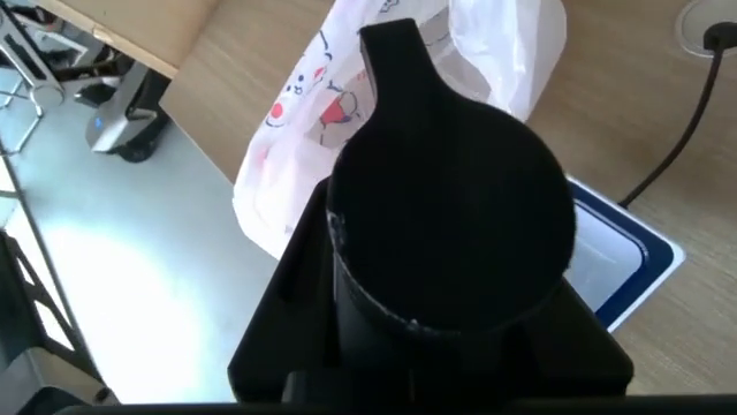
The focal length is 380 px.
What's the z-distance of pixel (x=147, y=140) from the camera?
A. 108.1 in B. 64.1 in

B. 64.1 in

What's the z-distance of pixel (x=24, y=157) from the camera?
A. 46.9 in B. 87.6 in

B. 87.6 in

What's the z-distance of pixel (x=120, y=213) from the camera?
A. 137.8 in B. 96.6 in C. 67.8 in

C. 67.8 in

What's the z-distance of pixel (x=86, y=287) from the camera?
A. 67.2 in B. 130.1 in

A. 67.2 in

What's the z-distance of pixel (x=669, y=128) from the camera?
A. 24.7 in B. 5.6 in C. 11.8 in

C. 11.8 in

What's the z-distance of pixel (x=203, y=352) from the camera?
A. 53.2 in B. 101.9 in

A. 53.2 in

